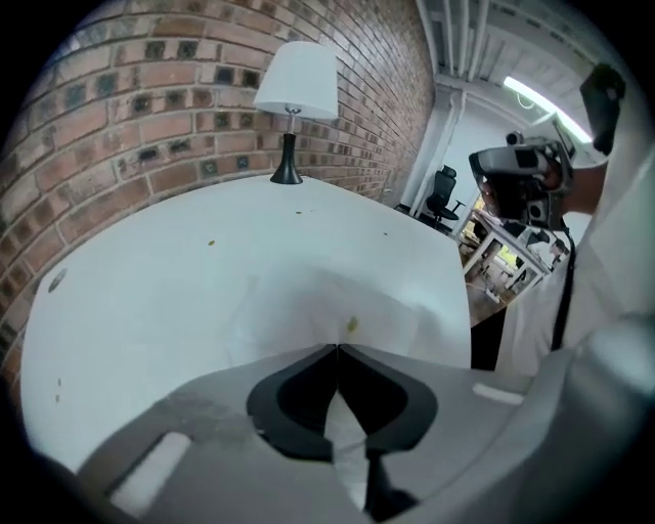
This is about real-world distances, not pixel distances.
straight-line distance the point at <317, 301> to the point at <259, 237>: 12.2 cm
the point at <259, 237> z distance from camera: 19.5 cm
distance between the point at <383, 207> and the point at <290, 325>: 38.7 cm
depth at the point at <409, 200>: 281.5 cm
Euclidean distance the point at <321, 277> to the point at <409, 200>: 338.1 cm
